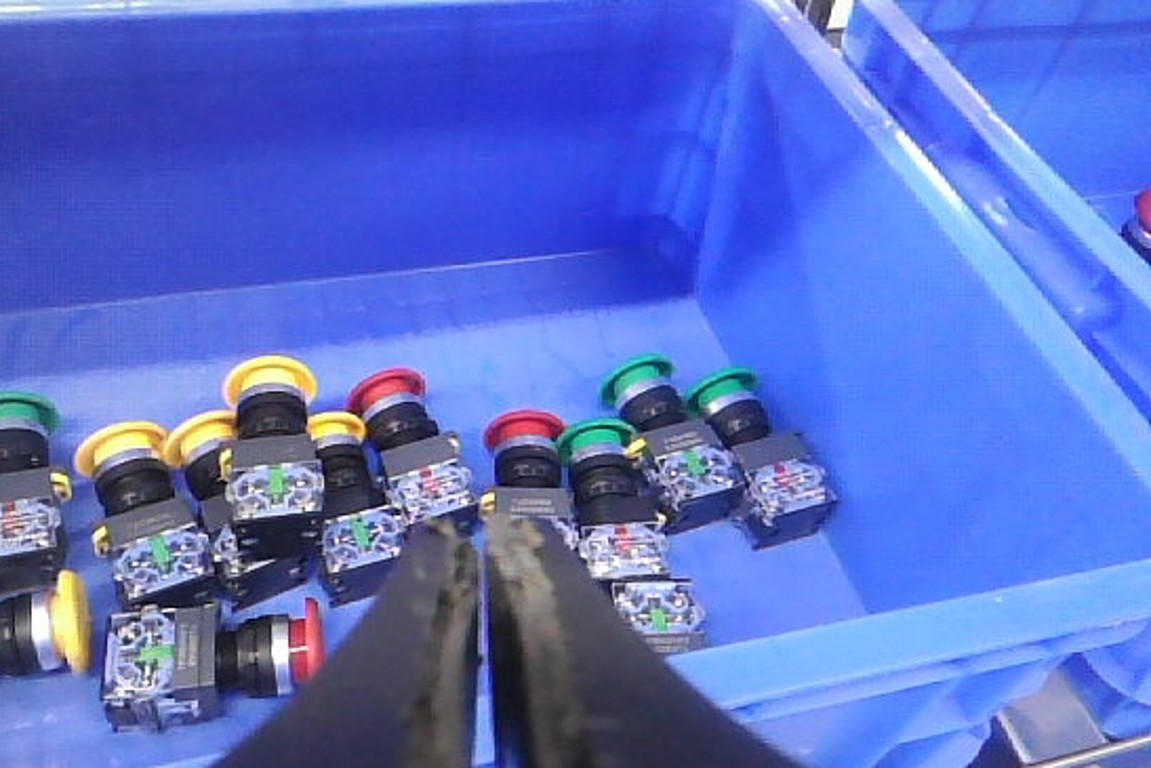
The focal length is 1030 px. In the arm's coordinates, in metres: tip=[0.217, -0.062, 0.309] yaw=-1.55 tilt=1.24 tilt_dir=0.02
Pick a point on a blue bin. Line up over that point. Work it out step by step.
Blue bin: pixel (512, 179)
Going straight down, the gripper lands at: (475, 651)
Gap right in the picture: about 0.025 m
Gap up in the picture: about 0.393 m
Picture right, in the arm's axes = (cos(yaw), sin(yaw)) = (cos(-1.55), sin(-1.55)) = (0.021, -1.000)
Picture up, in the arm's axes = (-sin(yaw), cos(yaw)) = (1.000, 0.021)
Move = gap right * picture right + gap up * picture up = 0.025 * (0.021, -1.000) + 0.393 * (1.000, 0.021) = (0.394, -0.017) m
New position = tip + move = (0.217, -0.062) + (0.394, -0.017) = (0.611, -0.079) m
Length of the move = sqrt(0.394^2 + (-0.017)^2) = 0.394 m
Lined up already (within 0.02 m)? 0.394 >= 0.02, so no
